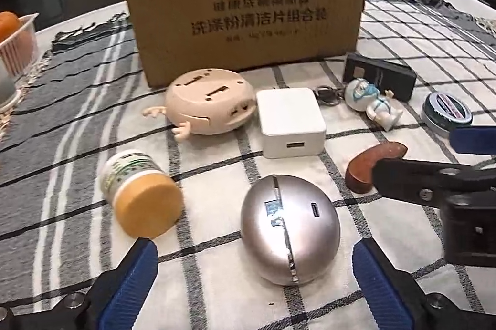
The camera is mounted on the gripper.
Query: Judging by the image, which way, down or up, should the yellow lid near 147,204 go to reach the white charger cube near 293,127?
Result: Up.
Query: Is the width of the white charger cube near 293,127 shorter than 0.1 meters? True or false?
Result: True.
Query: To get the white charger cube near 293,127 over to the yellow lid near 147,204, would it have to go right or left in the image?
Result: Left.
